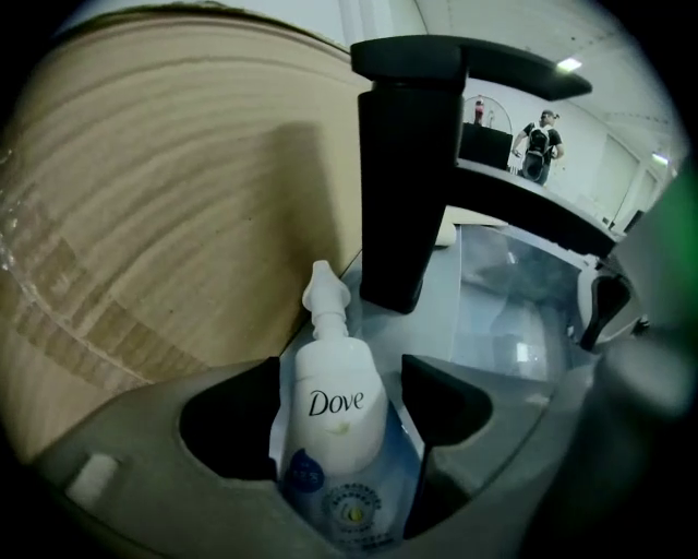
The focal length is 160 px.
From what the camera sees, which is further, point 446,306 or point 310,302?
point 446,306

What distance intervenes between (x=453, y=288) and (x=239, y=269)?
18.1 centimetres

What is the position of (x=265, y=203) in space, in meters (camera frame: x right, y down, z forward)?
(-0.041, -0.038, 0.074)

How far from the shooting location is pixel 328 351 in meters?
0.075

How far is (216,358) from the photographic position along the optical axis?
0.232ft

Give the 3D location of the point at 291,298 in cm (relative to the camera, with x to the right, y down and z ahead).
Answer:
(-4.0, 1.5, 11.5)

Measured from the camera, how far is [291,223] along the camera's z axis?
0.309 ft

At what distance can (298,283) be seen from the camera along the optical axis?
4.62 inches

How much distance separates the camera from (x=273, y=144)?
64mm

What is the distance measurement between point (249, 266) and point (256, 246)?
0.038 feet

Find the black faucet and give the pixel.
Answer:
[409, 174]

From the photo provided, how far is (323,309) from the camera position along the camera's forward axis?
9.6cm

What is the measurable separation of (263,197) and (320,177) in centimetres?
4.7

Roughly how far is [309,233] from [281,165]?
0.155ft

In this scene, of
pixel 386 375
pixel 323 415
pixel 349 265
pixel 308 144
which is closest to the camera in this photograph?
pixel 323 415

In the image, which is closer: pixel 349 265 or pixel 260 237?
pixel 260 237

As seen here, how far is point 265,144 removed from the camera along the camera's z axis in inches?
2.39

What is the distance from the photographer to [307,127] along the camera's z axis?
7.5cm
